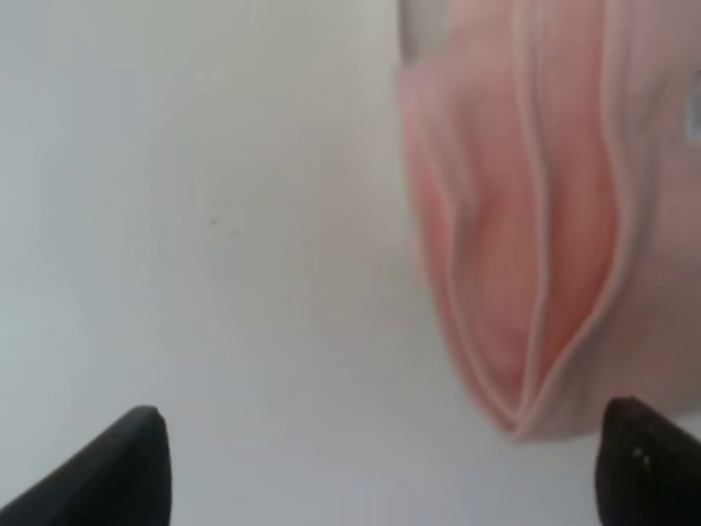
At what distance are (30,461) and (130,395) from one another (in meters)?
0.036

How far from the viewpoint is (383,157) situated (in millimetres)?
240

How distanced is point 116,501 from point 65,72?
0.150m

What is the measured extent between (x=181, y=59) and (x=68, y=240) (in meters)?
0.066

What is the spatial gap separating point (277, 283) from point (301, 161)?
0.043 m

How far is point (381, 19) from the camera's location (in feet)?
0.756

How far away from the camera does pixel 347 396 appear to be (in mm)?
251

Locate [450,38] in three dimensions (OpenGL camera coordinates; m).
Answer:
(0.035, 0.076, -0.230)

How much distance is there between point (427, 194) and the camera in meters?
0.236

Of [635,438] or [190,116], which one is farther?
[190,116]

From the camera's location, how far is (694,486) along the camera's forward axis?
0.083 meters

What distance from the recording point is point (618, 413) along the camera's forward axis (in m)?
0.101

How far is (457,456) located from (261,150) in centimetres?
14.6

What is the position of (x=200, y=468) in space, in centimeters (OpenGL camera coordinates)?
(-5.2, -7.3, -23.5)

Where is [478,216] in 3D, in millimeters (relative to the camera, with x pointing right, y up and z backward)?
(44, 15, -229)

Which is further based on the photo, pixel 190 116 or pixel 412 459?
pixel 412 459

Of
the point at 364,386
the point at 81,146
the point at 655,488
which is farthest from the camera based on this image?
the point at 364,386

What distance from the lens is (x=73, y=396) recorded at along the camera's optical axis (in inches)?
8.53

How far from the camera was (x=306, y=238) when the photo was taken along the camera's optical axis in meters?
0.235

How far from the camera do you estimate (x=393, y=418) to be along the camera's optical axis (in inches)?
10.20

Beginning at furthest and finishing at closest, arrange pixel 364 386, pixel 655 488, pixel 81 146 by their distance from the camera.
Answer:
1. pixel 364 386
2. pixel 81 146
3. pixel 655 488

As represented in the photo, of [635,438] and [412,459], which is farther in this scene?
[412,459]

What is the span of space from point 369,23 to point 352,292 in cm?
9.4
